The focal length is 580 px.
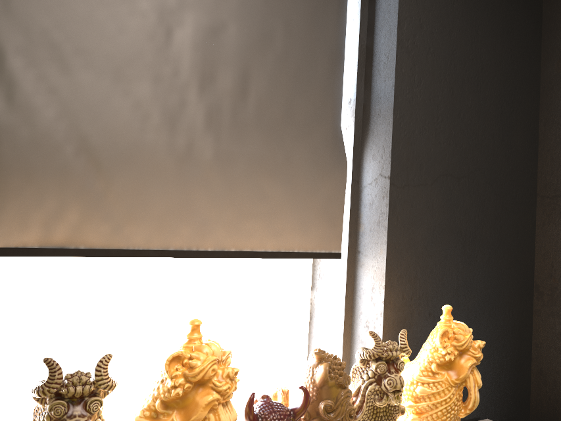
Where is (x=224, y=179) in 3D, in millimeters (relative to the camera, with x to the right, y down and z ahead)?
(-232, -128, 2422)

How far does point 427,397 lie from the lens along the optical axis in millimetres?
2191

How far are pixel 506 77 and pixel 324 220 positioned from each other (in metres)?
1.31

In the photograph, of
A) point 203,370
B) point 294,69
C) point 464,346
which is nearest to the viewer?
point 203,370

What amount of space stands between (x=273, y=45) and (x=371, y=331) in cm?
130

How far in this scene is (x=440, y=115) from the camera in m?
2.80

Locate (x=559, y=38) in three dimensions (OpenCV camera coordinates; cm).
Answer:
(154, -95, 313)

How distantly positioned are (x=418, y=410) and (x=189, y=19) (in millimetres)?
1764

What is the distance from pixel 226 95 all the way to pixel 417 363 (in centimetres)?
132

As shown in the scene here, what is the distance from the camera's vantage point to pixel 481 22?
294 cm

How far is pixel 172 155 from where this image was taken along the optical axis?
2.29m

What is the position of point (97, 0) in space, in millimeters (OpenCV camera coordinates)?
(-678, -774, 2120)

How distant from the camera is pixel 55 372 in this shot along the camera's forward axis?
1481mm

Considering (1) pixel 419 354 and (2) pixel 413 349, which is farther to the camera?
(2) pixel 413 349

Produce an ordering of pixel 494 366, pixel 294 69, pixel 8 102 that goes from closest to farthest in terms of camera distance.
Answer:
pixel 8 102
pixel 294 69
pixel 494 366

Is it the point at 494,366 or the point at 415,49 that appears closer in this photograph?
the point at 415,49

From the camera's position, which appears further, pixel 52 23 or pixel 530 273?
pixel 530 273

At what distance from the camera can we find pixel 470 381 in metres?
2.21

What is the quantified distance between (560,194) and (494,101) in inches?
24.5

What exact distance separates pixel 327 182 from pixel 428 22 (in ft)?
3.02

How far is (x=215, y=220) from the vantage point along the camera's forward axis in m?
2.41

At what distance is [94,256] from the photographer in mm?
2157

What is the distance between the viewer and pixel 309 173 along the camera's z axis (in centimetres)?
265
